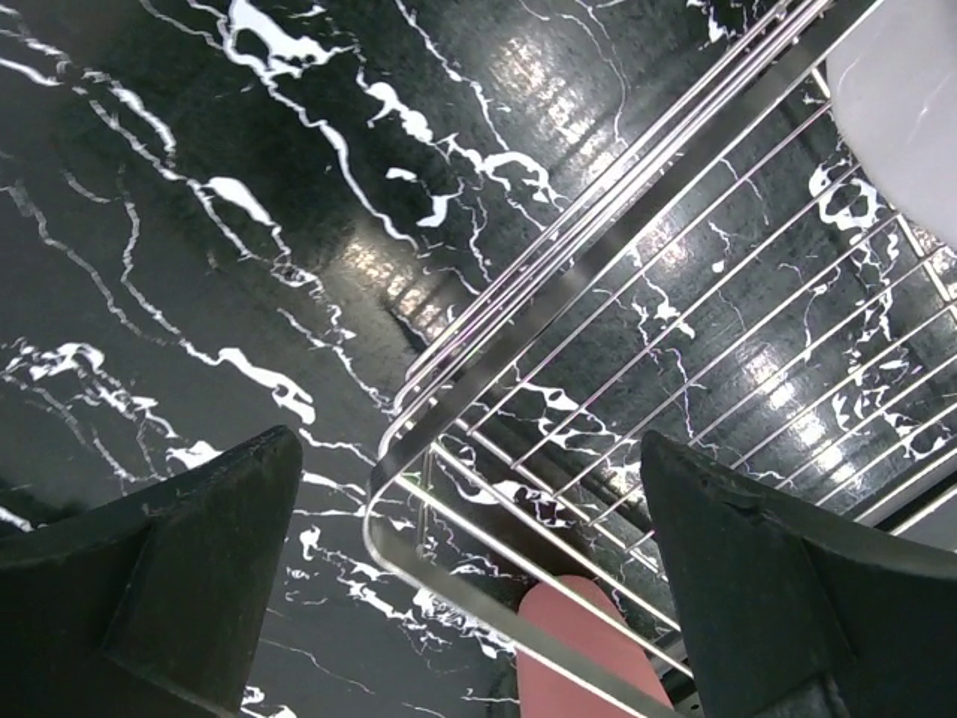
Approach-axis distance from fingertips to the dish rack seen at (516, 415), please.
Estimated 3.5 in.
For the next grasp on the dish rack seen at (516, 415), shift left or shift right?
Right, no doubt.
